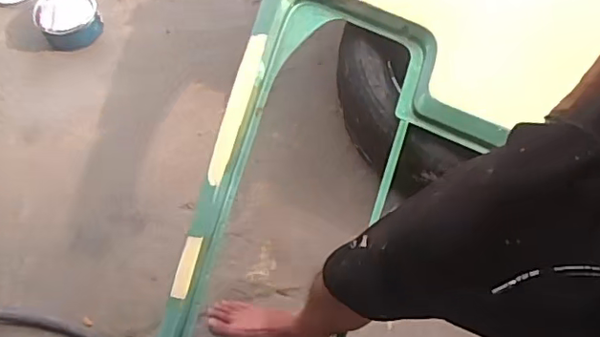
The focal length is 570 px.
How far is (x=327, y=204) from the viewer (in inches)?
51.37

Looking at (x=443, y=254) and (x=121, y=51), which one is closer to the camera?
(x=443, y=254)

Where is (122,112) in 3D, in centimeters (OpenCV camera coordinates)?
(-43.1, -13.8, 139.2)

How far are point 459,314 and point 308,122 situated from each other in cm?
87.1

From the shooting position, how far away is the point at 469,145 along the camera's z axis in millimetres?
1064

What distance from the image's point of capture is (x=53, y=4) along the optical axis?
55.54 inches

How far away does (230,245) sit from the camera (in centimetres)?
123.1

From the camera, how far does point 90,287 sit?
1.225m

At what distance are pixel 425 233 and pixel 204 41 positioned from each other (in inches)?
42.36

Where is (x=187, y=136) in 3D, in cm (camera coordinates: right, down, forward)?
(-26.7, -7.8, 135.8)

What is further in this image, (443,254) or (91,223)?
(91,223)

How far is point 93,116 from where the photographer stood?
1.397m

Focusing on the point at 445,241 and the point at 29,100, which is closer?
the point at 445,241

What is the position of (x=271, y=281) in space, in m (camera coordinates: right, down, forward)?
(-0.059, 0.240, 1.210)

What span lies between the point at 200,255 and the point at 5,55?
2.702ft

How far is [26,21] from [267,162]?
73.3 centimetres

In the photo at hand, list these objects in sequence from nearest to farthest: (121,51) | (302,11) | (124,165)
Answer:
(302,11) → (124,165) → (121,51)

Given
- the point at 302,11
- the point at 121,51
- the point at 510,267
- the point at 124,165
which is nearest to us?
the point at 510,267

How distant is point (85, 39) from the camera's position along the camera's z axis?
1471mm

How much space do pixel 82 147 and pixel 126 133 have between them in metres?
0.109

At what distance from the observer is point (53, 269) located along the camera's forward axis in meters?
1.228

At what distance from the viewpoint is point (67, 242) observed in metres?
1.247

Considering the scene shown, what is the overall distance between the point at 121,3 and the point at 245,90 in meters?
0.617
